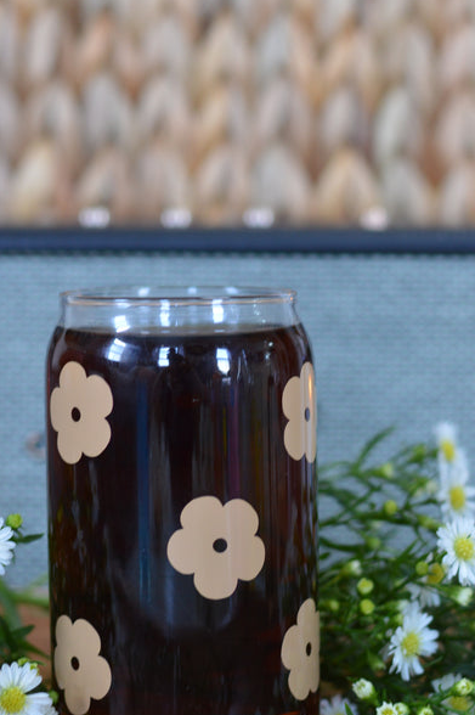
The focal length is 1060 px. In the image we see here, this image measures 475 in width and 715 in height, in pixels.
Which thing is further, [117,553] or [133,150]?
[133,150]

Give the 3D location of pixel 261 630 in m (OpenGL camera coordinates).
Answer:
(0.01, -0.09, -0.36)

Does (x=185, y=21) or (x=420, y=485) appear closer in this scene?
(x=420, y=485)

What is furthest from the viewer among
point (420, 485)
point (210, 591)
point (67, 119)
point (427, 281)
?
point (67, 119)

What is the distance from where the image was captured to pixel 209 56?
27.2 inches

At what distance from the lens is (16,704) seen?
362 millimetres

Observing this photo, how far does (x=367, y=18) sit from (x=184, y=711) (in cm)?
49

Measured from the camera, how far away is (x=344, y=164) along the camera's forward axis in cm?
69

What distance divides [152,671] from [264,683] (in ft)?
0.13

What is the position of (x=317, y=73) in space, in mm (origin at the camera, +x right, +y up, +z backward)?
(52, 185, -695)

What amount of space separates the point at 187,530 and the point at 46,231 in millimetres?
265

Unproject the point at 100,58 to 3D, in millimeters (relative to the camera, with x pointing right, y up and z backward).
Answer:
(-89, 194, -688)

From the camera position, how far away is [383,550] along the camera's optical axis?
0.45 metres

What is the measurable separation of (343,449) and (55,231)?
0.20 meters

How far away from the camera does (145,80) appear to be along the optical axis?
2.26ft

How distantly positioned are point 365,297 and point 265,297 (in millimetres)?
210

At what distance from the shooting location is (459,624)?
433 millimetres

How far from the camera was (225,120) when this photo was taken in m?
0.69

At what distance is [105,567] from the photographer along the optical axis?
36 cm

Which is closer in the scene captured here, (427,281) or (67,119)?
(427,281)

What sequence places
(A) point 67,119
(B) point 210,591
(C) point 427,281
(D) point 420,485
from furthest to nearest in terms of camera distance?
(A) point 67,119, (C) point 427,281, (D) point 420,485, (B) point 210,591

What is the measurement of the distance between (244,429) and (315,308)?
9.0 inches

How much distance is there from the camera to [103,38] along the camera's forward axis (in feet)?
2.25
